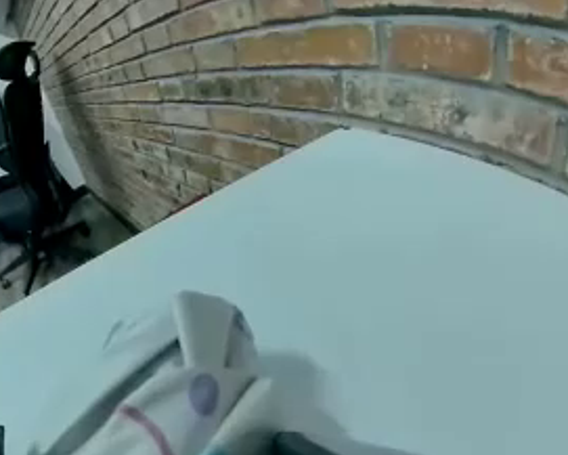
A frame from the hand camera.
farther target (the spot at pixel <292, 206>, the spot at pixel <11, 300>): spot at pixel <11, 300>
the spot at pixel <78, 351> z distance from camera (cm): 16.1
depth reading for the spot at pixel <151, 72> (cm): 68.1
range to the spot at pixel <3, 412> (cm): 11.7
